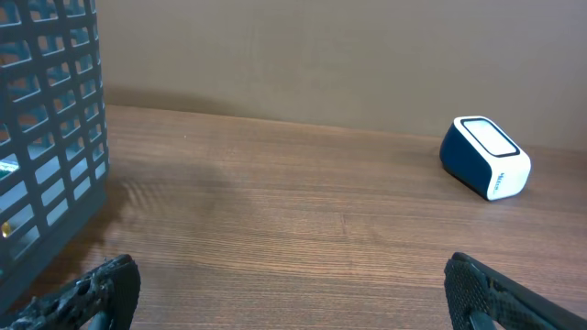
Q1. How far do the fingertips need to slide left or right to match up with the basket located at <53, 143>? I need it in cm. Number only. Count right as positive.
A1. -20.1

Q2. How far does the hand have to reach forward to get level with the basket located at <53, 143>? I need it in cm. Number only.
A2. 15.6

